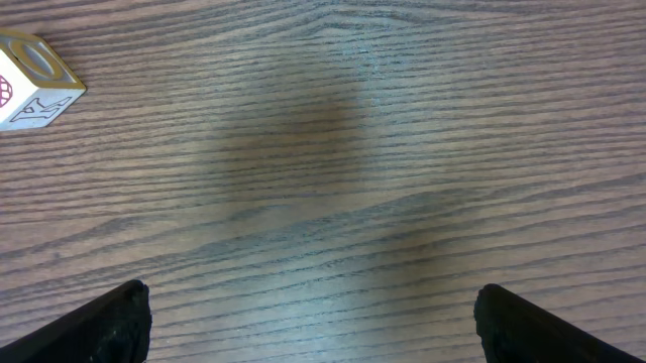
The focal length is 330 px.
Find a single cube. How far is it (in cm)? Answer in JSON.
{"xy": [29, 82], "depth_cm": 12.7}
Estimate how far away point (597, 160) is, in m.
0.159
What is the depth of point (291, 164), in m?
0.162
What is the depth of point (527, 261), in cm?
17.2
